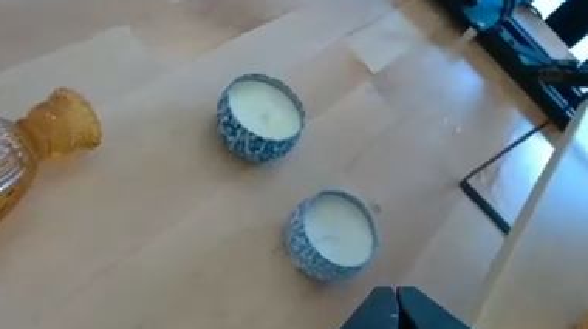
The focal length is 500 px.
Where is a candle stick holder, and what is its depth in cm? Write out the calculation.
Pixel: (259, 110)
Edges: (228, 87), (290, 149)
Size in pixels = √((290 - 228)² + (149 - 87)²) = 88 px
Physical size ≈ 6.1 cm
Distance = focal length × physical size / size in pixels = 500 × 6.1 / 88 = 34.7 cm
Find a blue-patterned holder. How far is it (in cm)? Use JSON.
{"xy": [259, 149], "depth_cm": 34.7}
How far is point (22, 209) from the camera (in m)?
0.281
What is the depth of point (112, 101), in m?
0.336
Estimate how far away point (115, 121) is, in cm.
33.2
